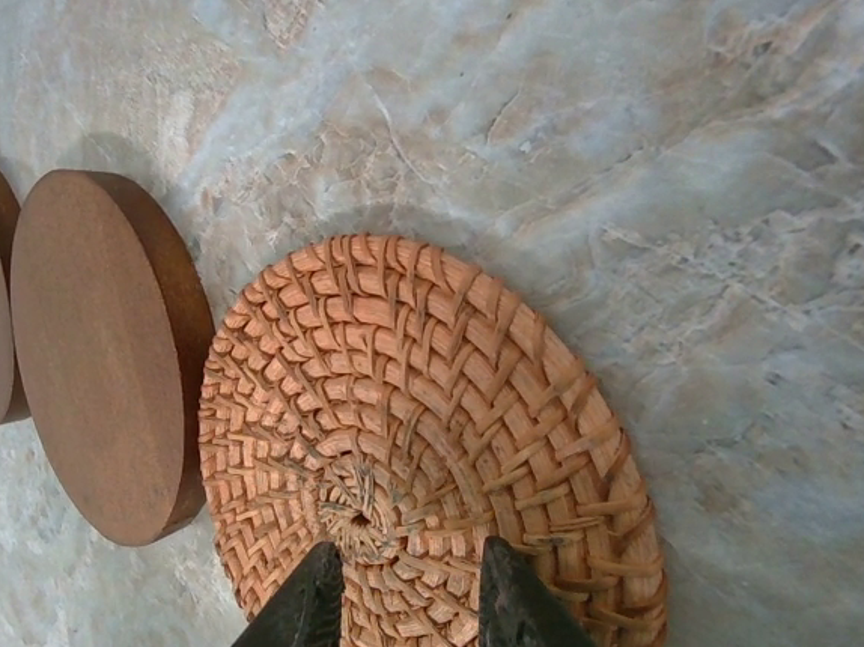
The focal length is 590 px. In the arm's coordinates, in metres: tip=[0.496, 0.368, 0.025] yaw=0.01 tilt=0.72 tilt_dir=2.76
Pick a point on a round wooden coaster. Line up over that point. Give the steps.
Round wooden coaster: at (110, 309)
Spot straight below the gripper: (444, 548)
Error right in the picture: about -0.103 m
Error up in the picture: about 0.036 m
Picture right, in the arm's axes = (cos(yaw), sin(yaw)) = (cos(0.01), sin(0.01)) = (1.000, 0.010)
Picture up, in the arm's axes = (-sin(yaw), cos(yaw)) = (-0.010, 1.000)
Move = error right * picture right + error up * picture up = -0.103 * (1.000, 0.010) + 0.036 * (-0.010, 1.000) = (-0.103, 0.035) m
Goal = tip + move = (0.496, 0.368) + (-0.103, 0.035) = (0.393, 0.403) m
Length of the move = sqrt((-0.103)^2 + 0.035^2) = 0.109 m
Lined up before moving (within 0.02 m)? 0.109 >= 0.02, so no
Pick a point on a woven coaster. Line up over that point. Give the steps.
Woven coaster: at (395, 411)
Spot straight below the gripper: (444, 548)
Error right in the picture: about -0.012 m
Error up in the picture: about 0.023 m
Picture right, in the arm's axes = (cos(yaw), sin(yaw)) = (cos(0.01), sin(0.01)) = (1.000, 0.010)
Picture up, in the arm's axes = (-sin(yaw), cos(yaw)) = (-0.010, 1.000)
Move = error right * picture right + error up * picture up = -0.012 * (1.000, 0.010) + 0.023 * (-0.010, 1.000) = (-0.012, 0.023) m
Goal = tip + move = (0.496, 0.368) + (-0.012, 0.023) = (0.484, 0.391) m
Length of the move = sqrt((-0.012)^2 + 0.023^2) = 0.026 m
Lined up before moving (within 0.02 m)? 0.026 >= 0.02, so no
